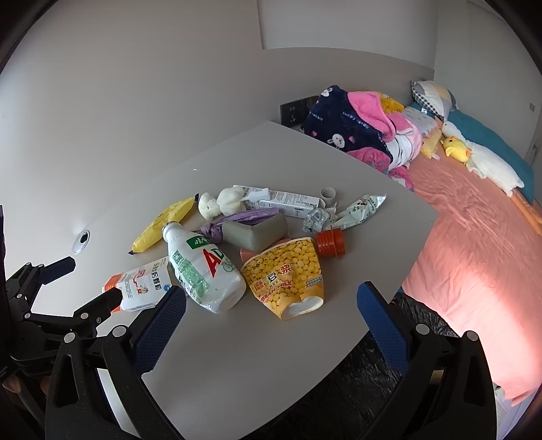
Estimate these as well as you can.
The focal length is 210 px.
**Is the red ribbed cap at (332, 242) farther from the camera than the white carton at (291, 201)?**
No.

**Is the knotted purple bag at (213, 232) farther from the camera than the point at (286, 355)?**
Yes.

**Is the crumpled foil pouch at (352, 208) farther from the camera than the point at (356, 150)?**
No.

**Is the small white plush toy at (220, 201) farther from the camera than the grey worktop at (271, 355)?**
Yes.

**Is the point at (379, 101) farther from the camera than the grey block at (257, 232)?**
Yes.

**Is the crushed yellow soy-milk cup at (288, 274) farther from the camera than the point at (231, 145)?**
No.

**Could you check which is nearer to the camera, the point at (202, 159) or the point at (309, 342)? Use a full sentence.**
When the point at (202, 159) and the point at (309, 342) are compared by distance to the camera, the closer is the point at (309, 342).

